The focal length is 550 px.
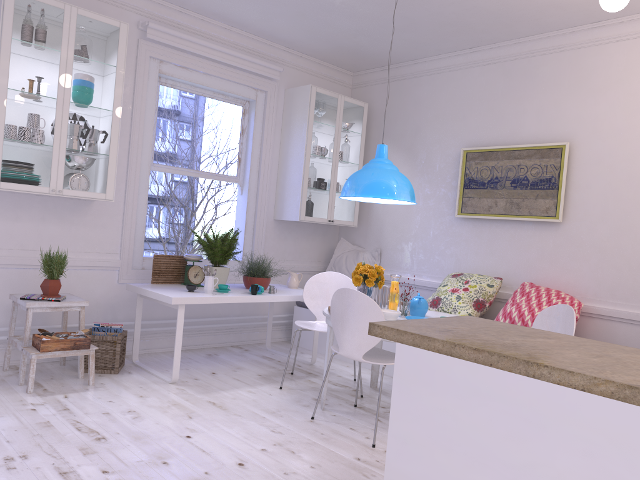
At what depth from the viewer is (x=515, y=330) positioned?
212 centimetres

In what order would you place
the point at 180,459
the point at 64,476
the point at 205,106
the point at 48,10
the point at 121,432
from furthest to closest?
the point at 205,106 > the point at 48,10 > the point at 121,432 > the point at 180,459 > the point at 64,476

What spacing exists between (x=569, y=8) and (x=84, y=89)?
139 inches

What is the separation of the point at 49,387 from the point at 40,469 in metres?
1.23

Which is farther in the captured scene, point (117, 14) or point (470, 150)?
point (470, 150)

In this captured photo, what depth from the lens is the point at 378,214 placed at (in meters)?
5.82

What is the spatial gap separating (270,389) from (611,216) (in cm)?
283

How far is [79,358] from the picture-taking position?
3.80m

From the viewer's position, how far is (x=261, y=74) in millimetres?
5254

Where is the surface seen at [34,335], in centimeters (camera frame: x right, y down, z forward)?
(-184, 61, 356)

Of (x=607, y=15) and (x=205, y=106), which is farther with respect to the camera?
(x=205, y=106)

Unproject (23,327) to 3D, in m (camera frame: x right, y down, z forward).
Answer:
(-2.15, 0.63, 4.02)

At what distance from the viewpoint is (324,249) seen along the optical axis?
6093 millimetres

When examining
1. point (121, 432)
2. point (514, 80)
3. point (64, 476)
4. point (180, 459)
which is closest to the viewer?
point (64, 476)

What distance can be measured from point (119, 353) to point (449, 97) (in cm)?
366

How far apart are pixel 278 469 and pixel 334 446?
0.44 meters

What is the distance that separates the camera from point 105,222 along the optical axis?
4.44 meters

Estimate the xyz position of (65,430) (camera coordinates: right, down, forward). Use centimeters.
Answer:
(-133, 99, 289)

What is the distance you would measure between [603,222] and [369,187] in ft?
6.11

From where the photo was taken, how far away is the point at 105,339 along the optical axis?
397cm

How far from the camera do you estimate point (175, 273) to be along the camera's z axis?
455cm

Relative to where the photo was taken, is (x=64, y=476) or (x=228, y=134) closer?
(x=64, y=476)

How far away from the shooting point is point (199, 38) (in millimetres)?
4885
